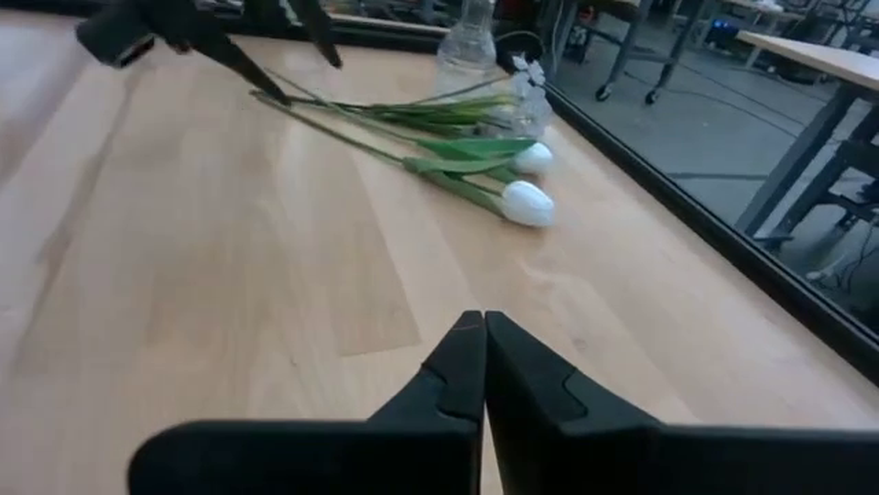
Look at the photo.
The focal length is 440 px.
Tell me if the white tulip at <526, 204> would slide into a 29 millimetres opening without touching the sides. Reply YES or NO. NO
